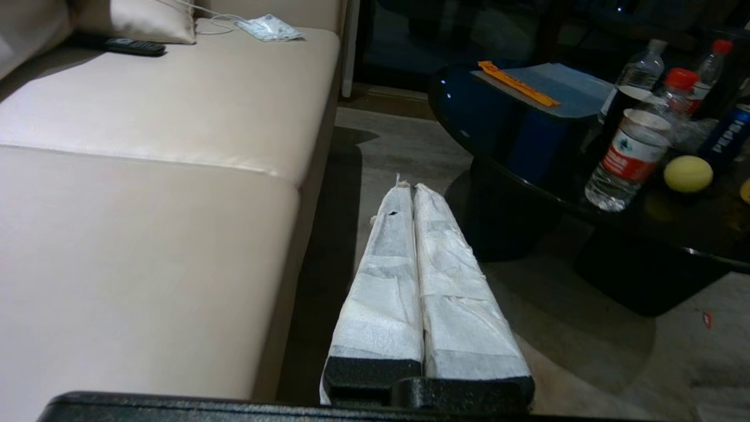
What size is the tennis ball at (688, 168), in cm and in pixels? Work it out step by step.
True size: about 6.5 cm
Opposite edges: (688, 155), (688, 192)
Size in the image = 192 - 155 = 37 px
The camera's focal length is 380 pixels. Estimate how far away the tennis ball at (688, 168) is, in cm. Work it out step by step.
Depth = focal length * true size / size in the image = 380 * 6.5 / 37 = 66.8 cm
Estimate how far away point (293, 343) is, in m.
0.825
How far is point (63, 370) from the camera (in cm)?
29.6
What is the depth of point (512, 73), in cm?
110.2
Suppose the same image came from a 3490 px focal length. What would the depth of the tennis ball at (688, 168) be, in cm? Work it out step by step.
Depth = focal length * true size / size in the image = 3490 * 6.5 / 37 = 613.1 cm
